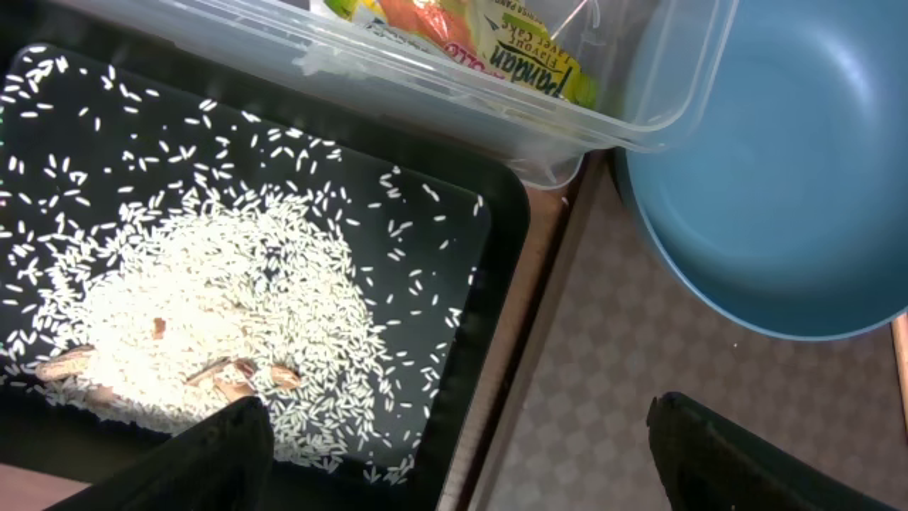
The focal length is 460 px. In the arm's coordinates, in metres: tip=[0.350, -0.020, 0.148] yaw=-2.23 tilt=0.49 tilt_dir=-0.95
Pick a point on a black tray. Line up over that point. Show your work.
Black tray: at (54, 440)
Going straight down, the gripper lands at: (412, 323)
Error right in the image ~ -0.170 m
Error up in the image ~ -0.053 m
Image right, in the arm's axes = (cos(yaw), sin(yaw)) = (cos(-2.23), sin(-2.23)) = (-0.612, -0.790)
Image up, in the arm's axes = (-sin(yaw), cos(yaw)) = (0.790, -0.612)
Move = error right * image right + error up * image up = -0.170 * (-0.612, -0.790) + (-0.053) * (0.790, -0.612) = (0.062, 0.167) m
New position = tip + move = (0.350, -0.020) + (0.062, 0.167) = (0.412, 0.147) m
Length of the move = sqrt(0.062**2 + 0.167**2) = 0.178 m
Lined up already (within 0.02 m)? 0.178 >= 0.02, so no
